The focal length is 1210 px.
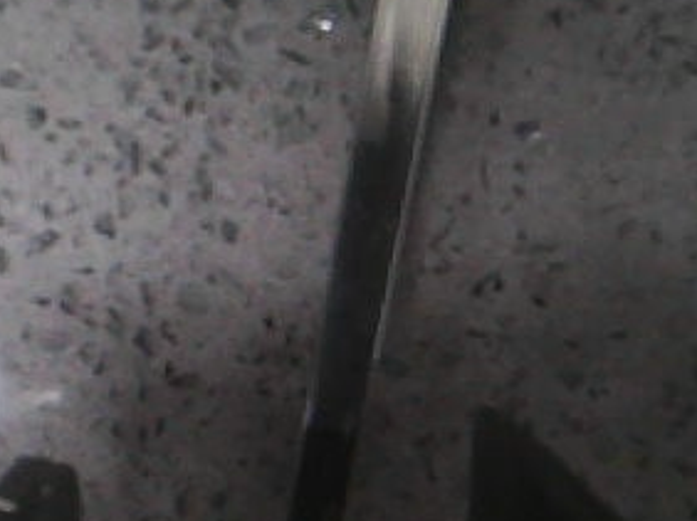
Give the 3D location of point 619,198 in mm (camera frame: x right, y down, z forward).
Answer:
(31, -7, 143)

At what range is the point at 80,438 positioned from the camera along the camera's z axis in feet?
0.45

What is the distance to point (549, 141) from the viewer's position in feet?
0.47

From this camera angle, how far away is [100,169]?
136 millimetres

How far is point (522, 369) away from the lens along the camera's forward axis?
0.469 feet

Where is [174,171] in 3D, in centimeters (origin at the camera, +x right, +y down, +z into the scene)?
(-2.0, -1.0, 13.7)

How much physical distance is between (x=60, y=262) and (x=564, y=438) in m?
0.06

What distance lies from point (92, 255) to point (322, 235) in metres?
0.03

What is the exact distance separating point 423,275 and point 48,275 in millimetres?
43

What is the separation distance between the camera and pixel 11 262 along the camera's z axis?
0.443 feet

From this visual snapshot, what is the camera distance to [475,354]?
142 mm

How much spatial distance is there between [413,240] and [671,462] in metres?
0.04

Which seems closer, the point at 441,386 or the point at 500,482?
the point at 500,482

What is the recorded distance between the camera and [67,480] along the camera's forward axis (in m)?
0.10

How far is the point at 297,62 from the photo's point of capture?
13.8 centimetres

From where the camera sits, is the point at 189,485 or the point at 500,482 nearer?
the point at 500,482

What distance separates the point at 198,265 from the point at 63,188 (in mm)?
18

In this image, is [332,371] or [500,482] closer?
[500,482]

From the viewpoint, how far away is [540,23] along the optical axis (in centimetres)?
14.1

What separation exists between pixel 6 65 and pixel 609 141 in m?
0.07

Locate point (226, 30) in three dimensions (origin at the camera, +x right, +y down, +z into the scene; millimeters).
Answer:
(-14, -26, 137)
